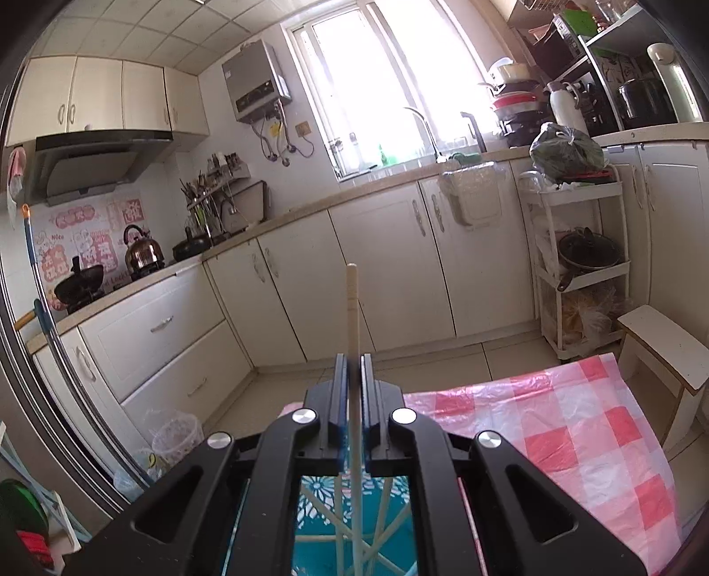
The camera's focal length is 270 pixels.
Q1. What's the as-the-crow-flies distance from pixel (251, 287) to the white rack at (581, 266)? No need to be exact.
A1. 1.4 meters.

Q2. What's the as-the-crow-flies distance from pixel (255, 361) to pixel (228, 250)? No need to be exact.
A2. 0.6 meters.

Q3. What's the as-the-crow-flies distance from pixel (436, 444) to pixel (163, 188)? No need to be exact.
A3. 2.2 meters.

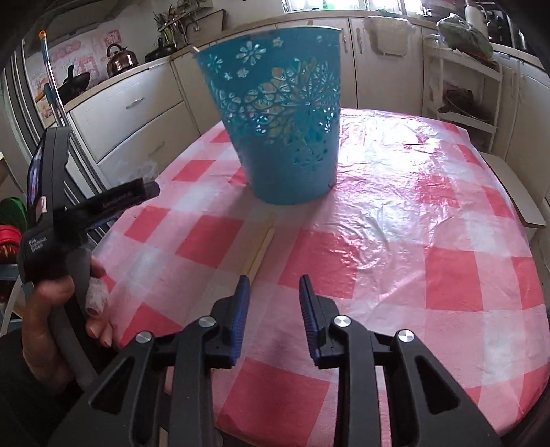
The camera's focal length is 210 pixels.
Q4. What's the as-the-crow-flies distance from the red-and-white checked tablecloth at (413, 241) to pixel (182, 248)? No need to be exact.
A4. 0.2 meters.

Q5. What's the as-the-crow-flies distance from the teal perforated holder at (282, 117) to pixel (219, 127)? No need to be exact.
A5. 0.3 meters.

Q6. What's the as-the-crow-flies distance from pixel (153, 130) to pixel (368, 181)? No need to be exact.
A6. 1.3 meters.

